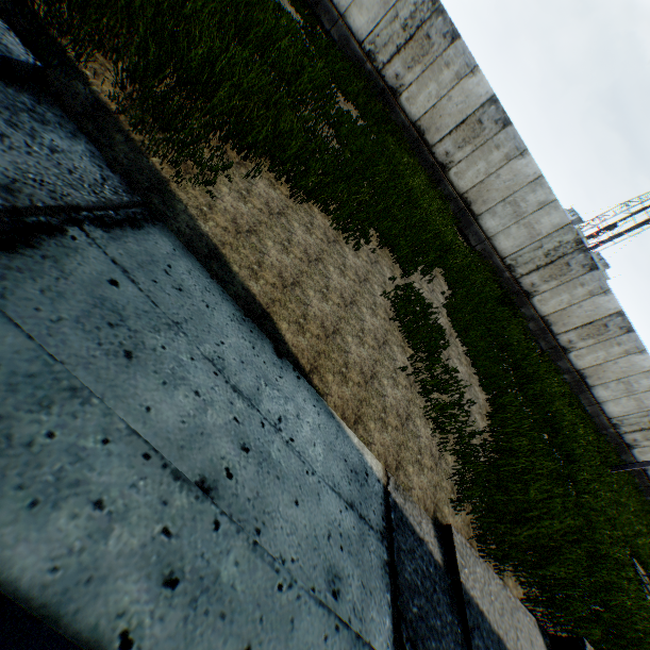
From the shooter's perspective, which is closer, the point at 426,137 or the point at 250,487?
the point at 250,487

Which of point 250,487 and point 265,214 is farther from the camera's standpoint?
point 265,214

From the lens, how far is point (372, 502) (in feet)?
13.3

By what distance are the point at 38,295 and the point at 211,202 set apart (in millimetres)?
2911

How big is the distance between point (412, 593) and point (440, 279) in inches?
349

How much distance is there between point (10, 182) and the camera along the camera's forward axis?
2.51m

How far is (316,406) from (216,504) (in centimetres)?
208

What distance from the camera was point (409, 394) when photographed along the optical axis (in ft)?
20.6

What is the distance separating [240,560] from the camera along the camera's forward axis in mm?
2297

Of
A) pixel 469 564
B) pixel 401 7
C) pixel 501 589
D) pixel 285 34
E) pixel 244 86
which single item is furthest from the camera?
pixel 401 7

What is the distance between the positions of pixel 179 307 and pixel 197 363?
620 millimetres

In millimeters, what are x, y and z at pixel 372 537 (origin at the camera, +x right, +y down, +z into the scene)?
(506, 2255, 3621)

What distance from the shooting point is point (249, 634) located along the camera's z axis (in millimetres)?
2145

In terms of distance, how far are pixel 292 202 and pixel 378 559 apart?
5510mm

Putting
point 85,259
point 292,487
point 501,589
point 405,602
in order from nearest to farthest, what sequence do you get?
1. point 85,259
2. point 292,487
3. point 405,602
4. point 501,589

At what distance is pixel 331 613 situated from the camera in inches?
102

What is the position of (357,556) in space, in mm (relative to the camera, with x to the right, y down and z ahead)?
(311, 2199, 3237)

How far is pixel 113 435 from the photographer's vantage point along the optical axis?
2074mm

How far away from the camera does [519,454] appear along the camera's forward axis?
7674 mm

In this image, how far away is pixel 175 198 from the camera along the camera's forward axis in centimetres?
421

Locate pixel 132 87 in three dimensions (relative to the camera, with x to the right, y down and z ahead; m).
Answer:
(-2.58, -3.18, 4.52)

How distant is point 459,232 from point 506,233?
203cm

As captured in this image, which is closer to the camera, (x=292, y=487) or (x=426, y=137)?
(x=292, y=487)
